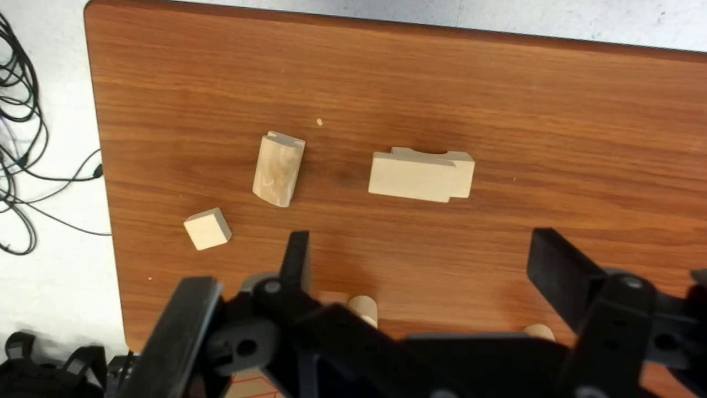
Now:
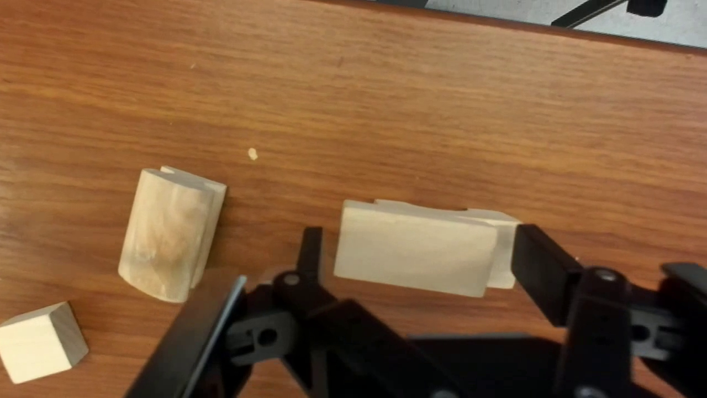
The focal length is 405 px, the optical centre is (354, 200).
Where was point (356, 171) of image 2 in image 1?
[381, 130]
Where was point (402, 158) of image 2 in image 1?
[409, 122]
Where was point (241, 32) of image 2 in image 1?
[310, 49]
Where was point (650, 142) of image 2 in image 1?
[564, 108]
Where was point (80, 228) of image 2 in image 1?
[223, 166]
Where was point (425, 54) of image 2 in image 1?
[422, 58]
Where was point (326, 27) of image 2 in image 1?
[361, 44]
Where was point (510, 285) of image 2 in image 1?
[465, 196]
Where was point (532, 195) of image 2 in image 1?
[488, 142]
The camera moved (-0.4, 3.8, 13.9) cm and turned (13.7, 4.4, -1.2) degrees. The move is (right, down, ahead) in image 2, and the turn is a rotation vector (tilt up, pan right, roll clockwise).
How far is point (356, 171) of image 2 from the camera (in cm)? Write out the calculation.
Same point in image 1: (381, 130)
Lens distortion: small
With the camera's turn undone = (381, 130) rotated by (-13.7, -4.4, 1.2) degrees = (350, 228)
Shift in y = 228 − 171 = 57 px
Pixels from centre = 228 − 200 = 28 px
Depth = (focal length × move down − pixels from centre × move ahead) / shift = (405 × 3.8 − 28 × 13.9) / 57 = (1539 − 389.2) / 57 = 1149.8 / 57 = 20.2 cm
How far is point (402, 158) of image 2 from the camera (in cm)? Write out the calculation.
Same point in image 1: (409, 122)
Lens distortion: small
With the camera's turn undone = (409, 122) rotated by (-13.7, -4.4, 1.2) degrees = (377, 221)
Shift in y = 221 − 158 = 63 px
Pixels from centre = 221 − 200 = 21 px
Depth = (focal length × move down − pixels from centre × move ahead) / shift = (405 × 3.8 − 21 × 13.9) / 63 = (1539 − 291.9) / 63 = 1247.1 / 63 = 19.8 cm
